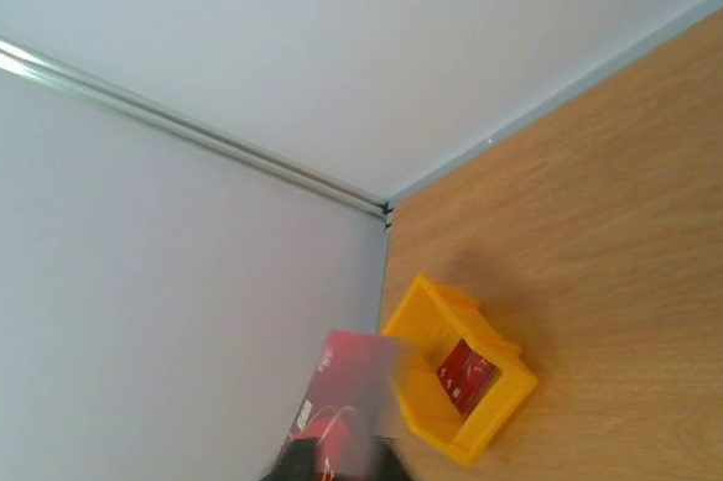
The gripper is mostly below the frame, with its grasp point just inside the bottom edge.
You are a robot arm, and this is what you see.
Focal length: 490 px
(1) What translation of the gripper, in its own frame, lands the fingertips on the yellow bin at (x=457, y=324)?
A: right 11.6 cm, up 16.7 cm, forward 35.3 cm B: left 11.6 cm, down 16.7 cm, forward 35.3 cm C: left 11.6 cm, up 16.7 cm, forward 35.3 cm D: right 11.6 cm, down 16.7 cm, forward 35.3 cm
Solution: D
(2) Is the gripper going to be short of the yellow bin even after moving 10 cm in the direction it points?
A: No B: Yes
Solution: B
